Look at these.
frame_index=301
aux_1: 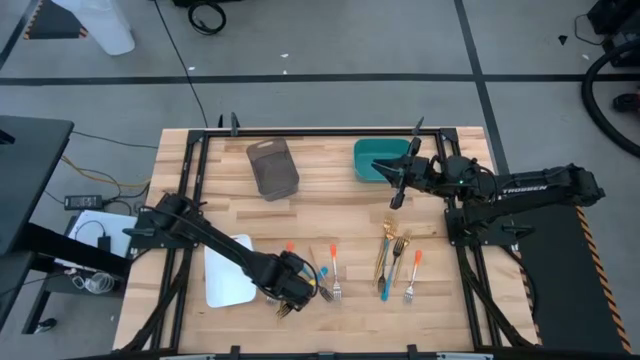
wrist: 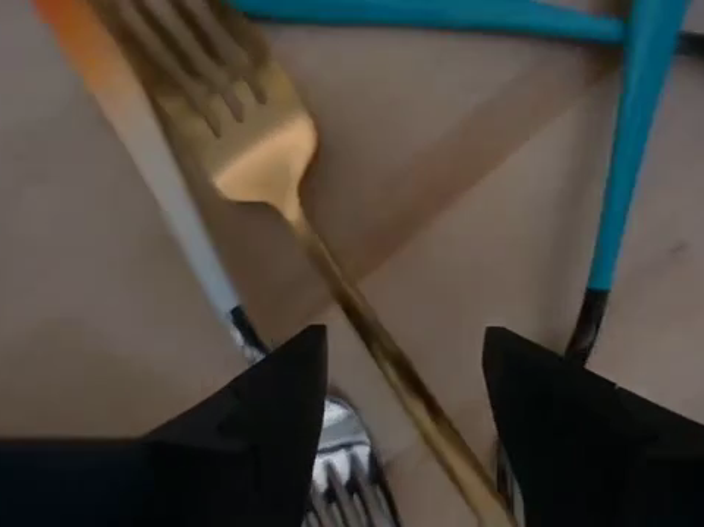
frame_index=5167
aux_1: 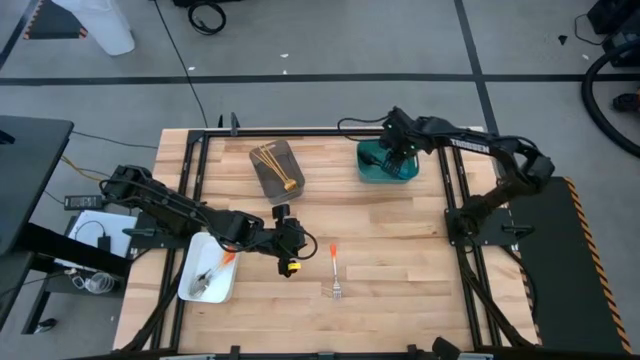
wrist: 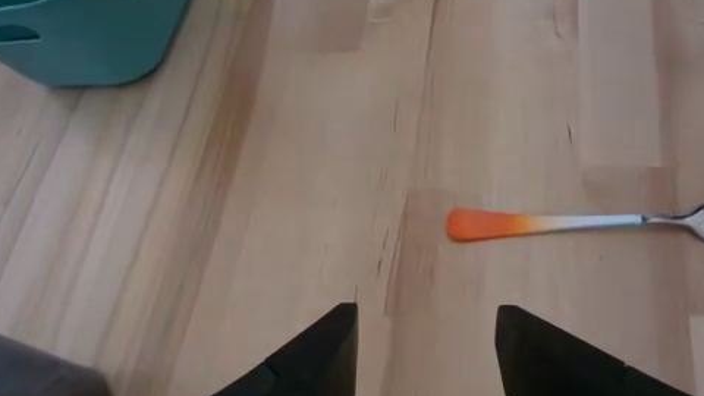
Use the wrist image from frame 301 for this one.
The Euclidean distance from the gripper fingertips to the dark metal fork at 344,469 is 0.047m.
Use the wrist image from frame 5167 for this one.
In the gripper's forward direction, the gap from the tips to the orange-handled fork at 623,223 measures 0.128m.
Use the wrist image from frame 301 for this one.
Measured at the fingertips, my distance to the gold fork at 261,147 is 0.056m.
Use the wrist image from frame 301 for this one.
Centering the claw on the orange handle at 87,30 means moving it 0.067m to the left and 0.068m up.
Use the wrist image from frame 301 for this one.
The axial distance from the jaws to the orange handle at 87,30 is 0.009m.
